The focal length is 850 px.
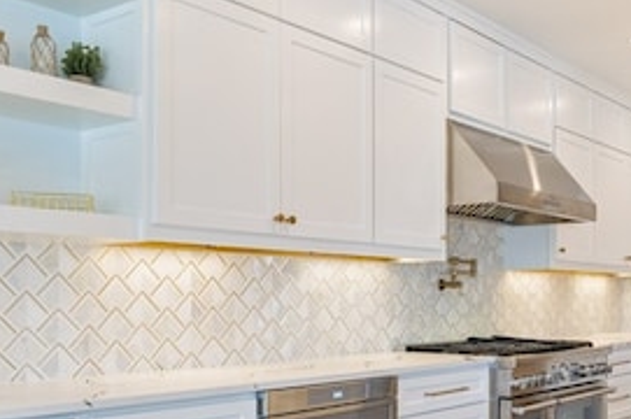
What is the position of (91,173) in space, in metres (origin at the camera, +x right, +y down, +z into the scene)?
(-0.75, -0.11, 3.03)

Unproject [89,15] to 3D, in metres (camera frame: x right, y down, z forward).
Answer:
(-0.76, -0.65, 3.07)

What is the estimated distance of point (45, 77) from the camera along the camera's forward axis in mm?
2674

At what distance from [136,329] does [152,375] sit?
0.63ft

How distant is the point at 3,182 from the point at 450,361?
1.89 metres

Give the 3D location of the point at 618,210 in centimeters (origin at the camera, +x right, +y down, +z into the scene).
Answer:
(210, 1, 574)

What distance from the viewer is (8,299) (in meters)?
2.82

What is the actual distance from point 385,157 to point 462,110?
0.70m

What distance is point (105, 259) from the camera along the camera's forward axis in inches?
121

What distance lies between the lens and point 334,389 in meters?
3.03

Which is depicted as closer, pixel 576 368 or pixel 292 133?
pixel 292 133

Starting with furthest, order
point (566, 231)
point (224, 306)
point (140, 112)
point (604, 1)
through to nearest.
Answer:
point (566, 231), point (604, 1), point (224, 306), point (140, 112)

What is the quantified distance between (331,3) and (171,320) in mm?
1435

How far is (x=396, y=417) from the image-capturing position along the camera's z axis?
3.31m

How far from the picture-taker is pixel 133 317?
3.14m

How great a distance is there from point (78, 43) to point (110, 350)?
1.06 m

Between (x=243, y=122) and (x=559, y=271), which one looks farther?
(x=559, y=271)

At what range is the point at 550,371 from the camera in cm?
417

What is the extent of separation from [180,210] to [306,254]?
0.83 metres

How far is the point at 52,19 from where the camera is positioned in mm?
3063

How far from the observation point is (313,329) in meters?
3.83

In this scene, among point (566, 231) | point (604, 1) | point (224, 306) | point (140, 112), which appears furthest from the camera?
point (566, 231)

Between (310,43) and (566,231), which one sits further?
(566,231)
